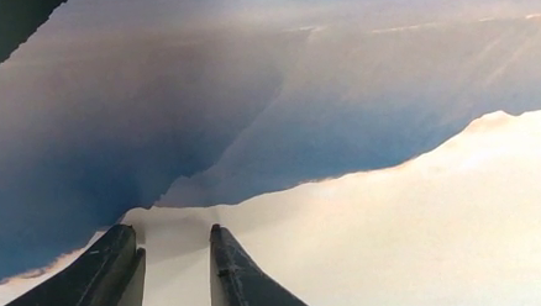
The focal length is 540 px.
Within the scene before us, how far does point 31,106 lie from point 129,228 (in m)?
0.039

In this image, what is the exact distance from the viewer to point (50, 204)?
0.139 meters

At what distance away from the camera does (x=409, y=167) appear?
157mm

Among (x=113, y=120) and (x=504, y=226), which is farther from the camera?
(x=504, y=226)

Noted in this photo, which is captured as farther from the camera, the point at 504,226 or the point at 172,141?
the point at 504,226

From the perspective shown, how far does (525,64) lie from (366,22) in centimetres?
4.5

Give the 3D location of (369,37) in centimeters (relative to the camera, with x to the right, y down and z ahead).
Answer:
(2.3, -2.7, 13.3)

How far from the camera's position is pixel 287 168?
0.489ft

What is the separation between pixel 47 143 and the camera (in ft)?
0.425

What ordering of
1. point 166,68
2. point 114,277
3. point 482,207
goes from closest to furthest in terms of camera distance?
point 114,277, point 166,68, point 482,207

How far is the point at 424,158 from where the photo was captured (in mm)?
157

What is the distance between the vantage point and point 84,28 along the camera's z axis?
0.116 meters

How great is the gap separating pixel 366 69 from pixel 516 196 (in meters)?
0.069

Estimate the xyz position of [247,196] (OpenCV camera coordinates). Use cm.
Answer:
(-0.7, 1.2, 15.2)

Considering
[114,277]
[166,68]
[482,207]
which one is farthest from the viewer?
[482,207]

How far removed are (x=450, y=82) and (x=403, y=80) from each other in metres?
0.013

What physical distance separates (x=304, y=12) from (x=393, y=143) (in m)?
0.047

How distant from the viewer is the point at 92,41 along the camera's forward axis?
0.118 m

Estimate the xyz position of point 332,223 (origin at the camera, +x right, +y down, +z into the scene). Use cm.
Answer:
(1.8, 2.1, 16.4)

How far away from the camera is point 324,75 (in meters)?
0.136

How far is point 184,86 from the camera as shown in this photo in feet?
0.426
